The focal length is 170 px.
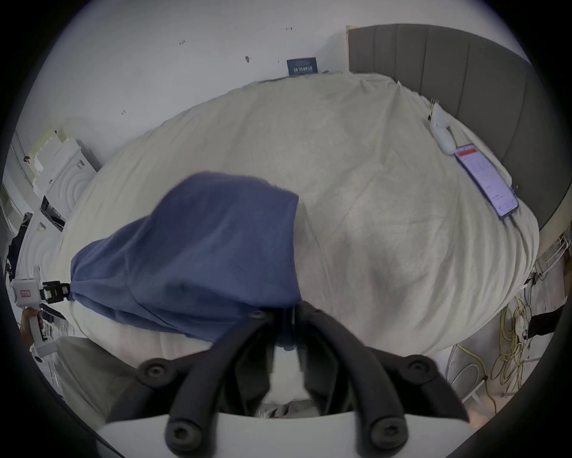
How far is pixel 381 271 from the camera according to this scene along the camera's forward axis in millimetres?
137

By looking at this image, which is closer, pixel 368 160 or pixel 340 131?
pixel 368 160

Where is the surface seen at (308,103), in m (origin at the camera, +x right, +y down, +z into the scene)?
(0.053, -0.305, 0.335)

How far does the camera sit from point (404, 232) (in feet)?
0.488

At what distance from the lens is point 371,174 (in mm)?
194

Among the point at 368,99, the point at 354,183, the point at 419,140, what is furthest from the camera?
the point at 368,99

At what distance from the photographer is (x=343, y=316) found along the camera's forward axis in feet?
0.411

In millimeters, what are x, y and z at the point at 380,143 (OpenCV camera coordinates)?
(150, -138, 222)

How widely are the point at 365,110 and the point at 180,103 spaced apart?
3.769ft

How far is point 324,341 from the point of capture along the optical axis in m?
0.061

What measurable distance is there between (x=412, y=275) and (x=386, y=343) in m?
0.066

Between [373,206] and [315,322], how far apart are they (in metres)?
0.145

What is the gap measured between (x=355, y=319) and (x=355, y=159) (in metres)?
0.200

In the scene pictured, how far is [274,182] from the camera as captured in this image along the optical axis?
215 mm

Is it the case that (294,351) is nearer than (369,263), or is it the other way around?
(294,351)

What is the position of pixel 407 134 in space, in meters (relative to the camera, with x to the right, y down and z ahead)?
(0.225, -0.175, 0.227)

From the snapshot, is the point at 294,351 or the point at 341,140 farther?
the point at 341,140

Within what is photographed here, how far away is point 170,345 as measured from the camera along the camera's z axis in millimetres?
132

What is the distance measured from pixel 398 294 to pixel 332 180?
0.148 m

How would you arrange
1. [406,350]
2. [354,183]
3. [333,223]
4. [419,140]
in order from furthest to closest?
[419,140], [354,183], [333,223], [406,350]

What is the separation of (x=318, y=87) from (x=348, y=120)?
0.939 feet

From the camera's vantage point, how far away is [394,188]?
0.177 metres

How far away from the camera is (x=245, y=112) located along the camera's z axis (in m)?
0.372
